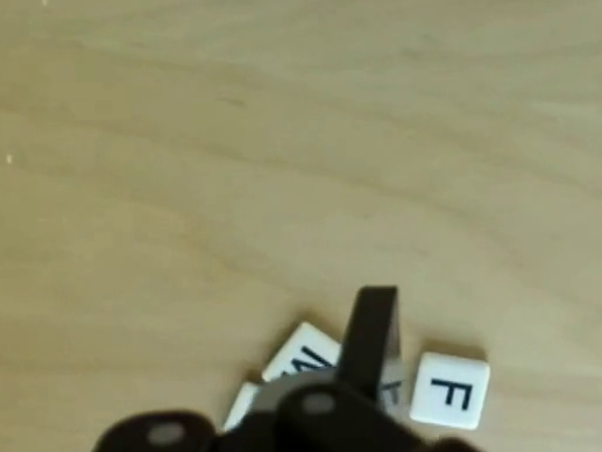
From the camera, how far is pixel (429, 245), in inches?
8.5
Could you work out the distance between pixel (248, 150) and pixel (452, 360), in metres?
0.075
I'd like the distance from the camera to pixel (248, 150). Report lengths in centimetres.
21.5
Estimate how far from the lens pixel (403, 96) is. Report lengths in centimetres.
20.5
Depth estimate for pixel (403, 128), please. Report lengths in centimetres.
20.7
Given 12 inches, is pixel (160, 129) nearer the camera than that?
Yes
